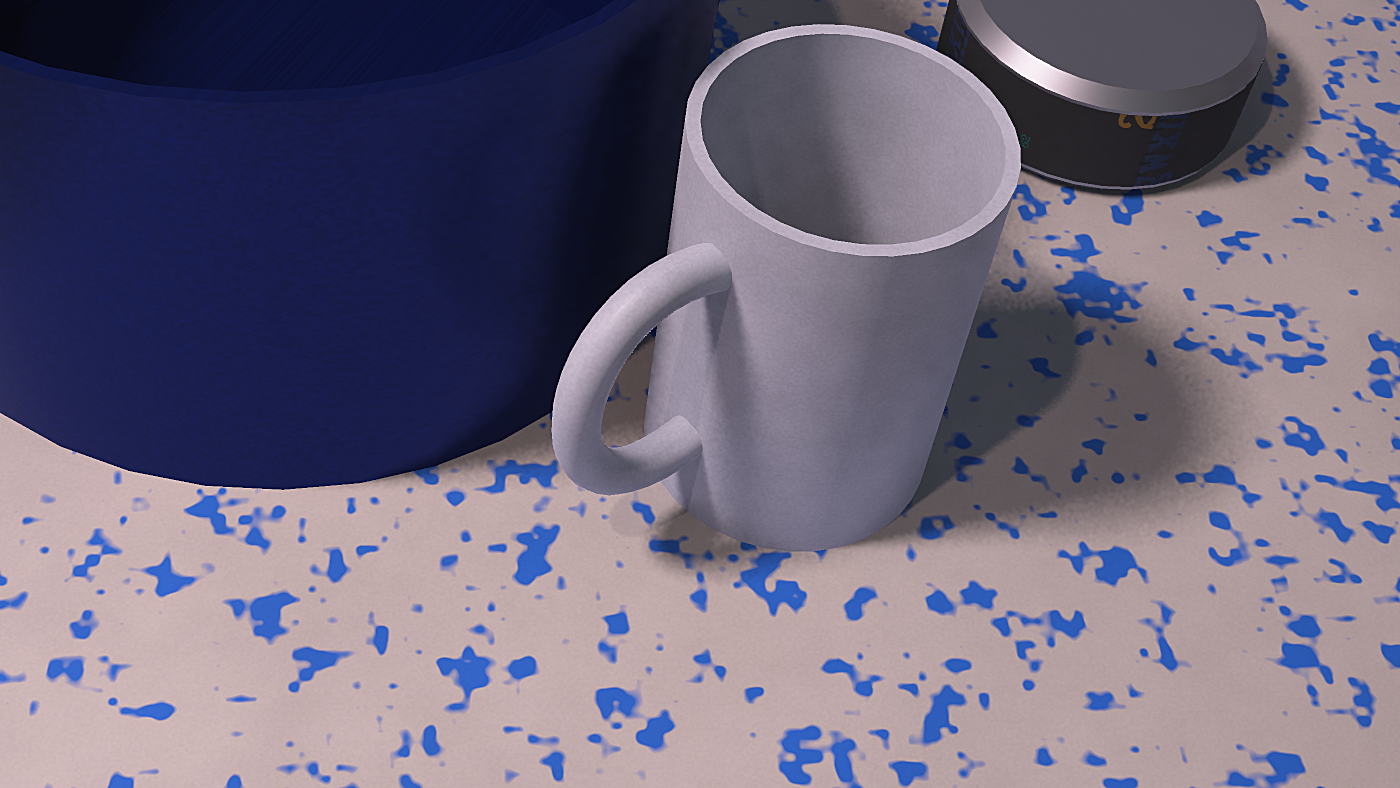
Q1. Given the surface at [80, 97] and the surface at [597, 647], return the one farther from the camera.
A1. the surface at [597, 647]

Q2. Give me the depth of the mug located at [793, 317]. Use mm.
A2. 363 mm

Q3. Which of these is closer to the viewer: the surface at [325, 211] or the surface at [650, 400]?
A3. the surface at [325, 211]

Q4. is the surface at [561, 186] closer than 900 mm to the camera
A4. yep

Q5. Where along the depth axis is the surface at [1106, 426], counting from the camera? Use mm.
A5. 454 mm

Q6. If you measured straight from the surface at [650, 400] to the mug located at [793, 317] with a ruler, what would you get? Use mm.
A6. 70 mm

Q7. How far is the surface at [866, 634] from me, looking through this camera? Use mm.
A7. 408 mm

